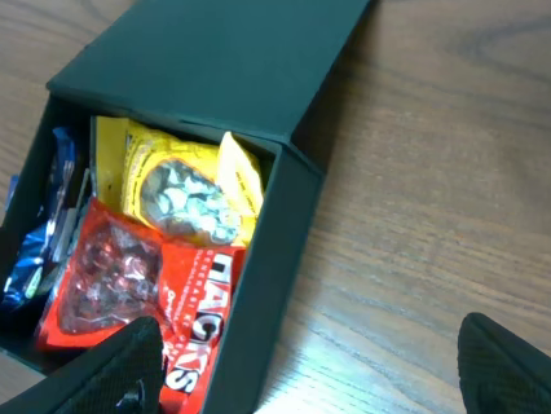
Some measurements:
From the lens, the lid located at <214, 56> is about 30.0 cm away.
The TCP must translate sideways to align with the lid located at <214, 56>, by 6.6 cm left.
